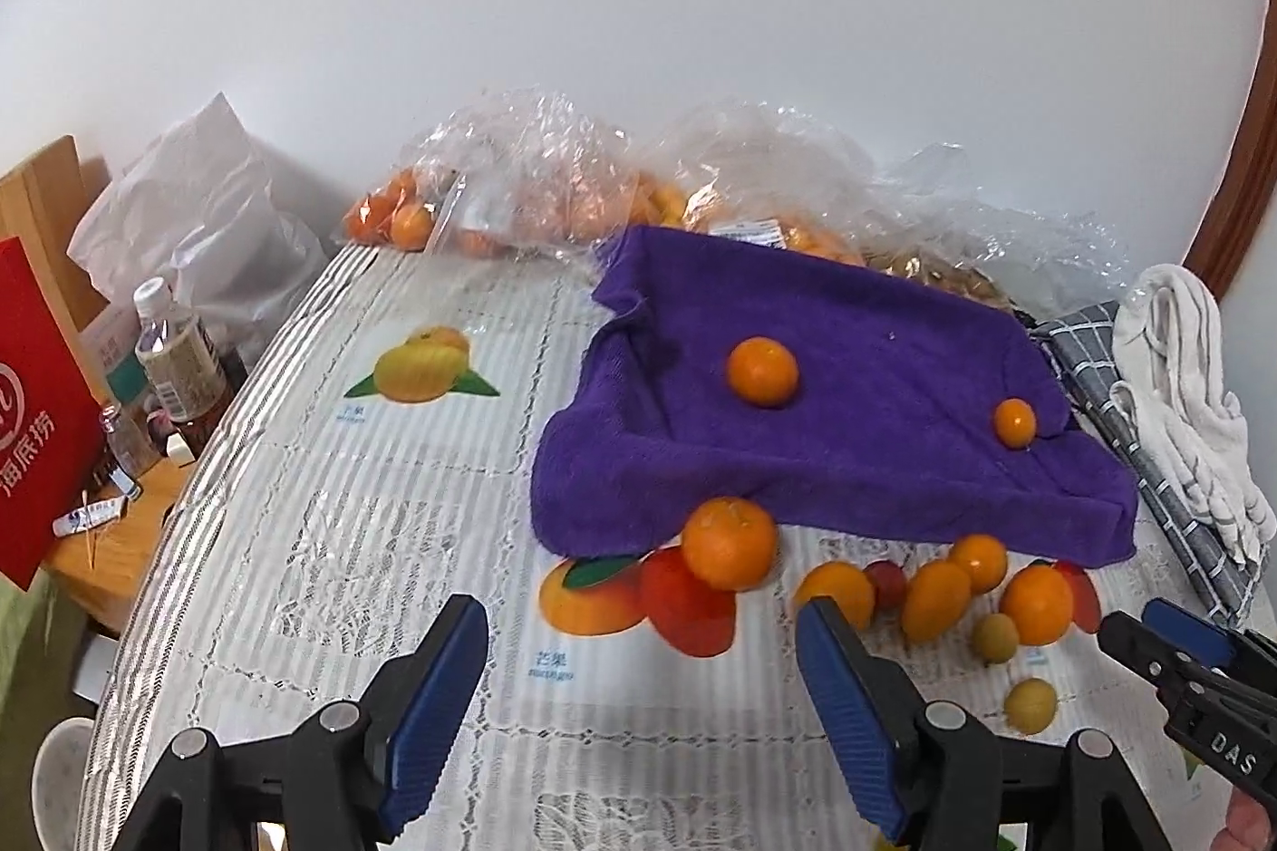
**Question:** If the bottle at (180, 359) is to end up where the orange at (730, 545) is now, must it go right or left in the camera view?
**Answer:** Right.

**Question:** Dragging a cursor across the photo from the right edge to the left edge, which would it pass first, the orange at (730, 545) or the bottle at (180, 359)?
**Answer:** The orange.

